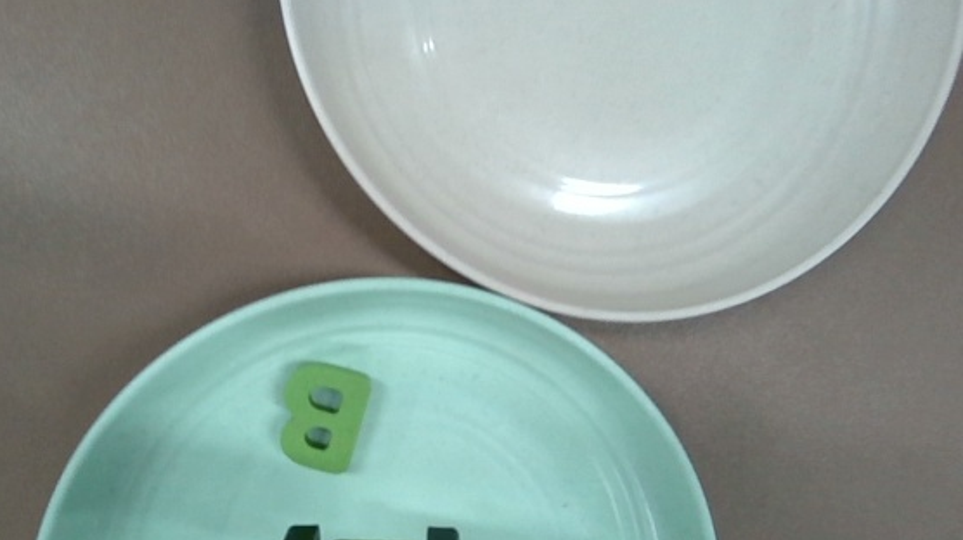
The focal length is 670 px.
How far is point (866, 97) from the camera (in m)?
0.206
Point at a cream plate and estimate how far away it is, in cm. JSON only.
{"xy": [638, 113], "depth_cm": 21.1}
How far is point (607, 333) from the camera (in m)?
0.218
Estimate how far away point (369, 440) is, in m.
0.208
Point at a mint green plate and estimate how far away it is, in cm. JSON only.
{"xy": [506, 433], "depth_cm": 21.1}
